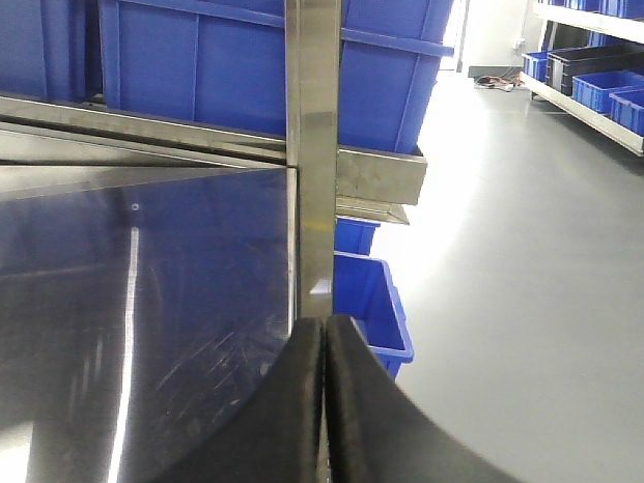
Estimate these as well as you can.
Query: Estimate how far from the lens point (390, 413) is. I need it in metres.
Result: Roughly 0.078 metres
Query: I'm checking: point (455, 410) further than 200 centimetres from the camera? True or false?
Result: False
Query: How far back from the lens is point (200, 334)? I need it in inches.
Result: Roughly 14.4 inches
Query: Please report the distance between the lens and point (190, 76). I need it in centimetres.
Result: Roughly 69.8 centimetres
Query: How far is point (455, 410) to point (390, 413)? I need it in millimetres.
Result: Roughly 1370 millimetres
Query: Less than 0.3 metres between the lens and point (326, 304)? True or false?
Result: False
